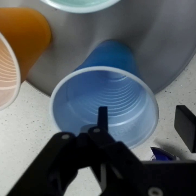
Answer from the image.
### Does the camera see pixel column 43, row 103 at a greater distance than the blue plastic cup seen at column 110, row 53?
yes

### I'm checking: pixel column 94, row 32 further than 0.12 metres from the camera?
yes

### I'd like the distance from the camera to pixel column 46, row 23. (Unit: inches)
9.8 inches

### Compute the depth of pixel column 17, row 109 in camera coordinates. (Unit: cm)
34.2 centimetres

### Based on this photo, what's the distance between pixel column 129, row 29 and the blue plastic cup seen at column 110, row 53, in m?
0.071 metres

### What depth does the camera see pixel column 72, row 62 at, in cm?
27.6 centimetres

